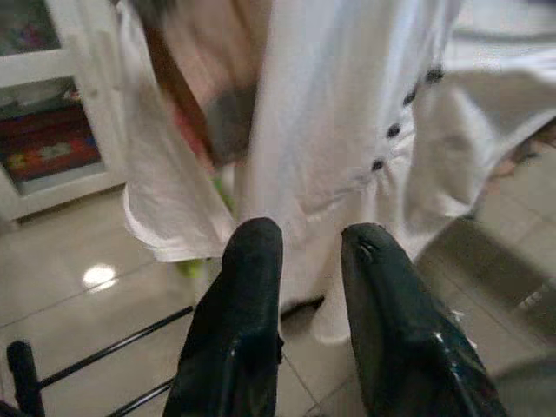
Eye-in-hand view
depth of the point at column 32, row 250: 94.8 cm
the point at column 474, row 149 camera range: 28.0 cm
camera range to the point at column 309, row 213: 30.3 cm
larger camera distance the point at column 29, row 144 or the point at column 195, row 201: the point at column 29, row 144
